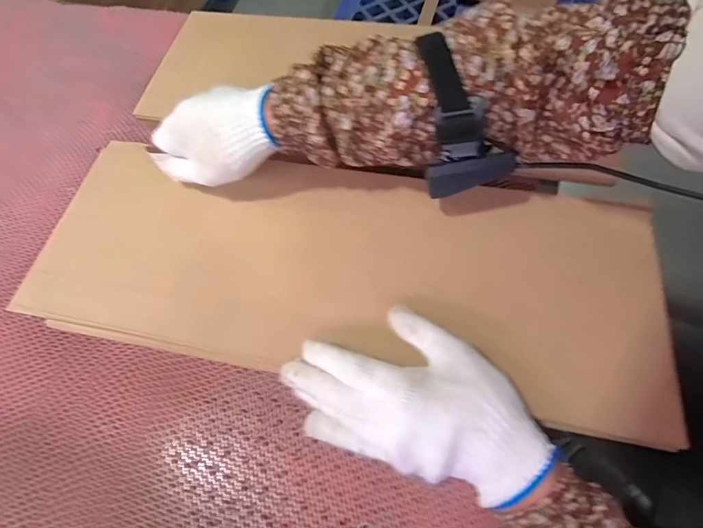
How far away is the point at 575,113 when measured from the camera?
0.874 feet

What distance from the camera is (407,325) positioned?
317 millimetres

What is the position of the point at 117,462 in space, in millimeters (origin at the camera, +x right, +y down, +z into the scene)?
(-192, 162, 324)

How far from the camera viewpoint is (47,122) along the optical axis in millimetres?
482

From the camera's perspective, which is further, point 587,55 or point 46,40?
point 46,40

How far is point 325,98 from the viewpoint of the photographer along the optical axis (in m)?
0.296

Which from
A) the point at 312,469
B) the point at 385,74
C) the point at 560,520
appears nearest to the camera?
the point at 560,520

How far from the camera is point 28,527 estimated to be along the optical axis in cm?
30.0

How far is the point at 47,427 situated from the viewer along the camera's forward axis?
1.102 feet

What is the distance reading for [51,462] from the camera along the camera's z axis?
32.3 centimetres

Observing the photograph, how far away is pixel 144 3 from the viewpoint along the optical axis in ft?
4.041

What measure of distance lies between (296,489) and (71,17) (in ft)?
2.281

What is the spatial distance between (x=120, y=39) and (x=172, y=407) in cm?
50.8

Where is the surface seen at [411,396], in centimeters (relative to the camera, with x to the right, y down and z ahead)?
(4.0, 8.9, 27.8)

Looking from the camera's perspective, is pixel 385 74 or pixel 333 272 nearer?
pixel 385 74

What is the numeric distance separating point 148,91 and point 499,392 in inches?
19.01

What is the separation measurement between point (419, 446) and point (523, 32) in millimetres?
280

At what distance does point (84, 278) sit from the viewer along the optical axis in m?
0.357

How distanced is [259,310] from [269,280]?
0.031 metres

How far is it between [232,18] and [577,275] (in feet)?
1.669

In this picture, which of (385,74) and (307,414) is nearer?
(385,74)

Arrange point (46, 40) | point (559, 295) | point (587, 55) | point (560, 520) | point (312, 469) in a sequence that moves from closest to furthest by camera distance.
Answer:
1. point (587, 55)
2. point (560, 520)
3. point (312, 469)
4. point (559, 295)
5. point (46, 40)

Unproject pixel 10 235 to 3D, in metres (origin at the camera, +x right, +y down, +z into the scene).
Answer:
(-0.375, -0.032, 0.416)
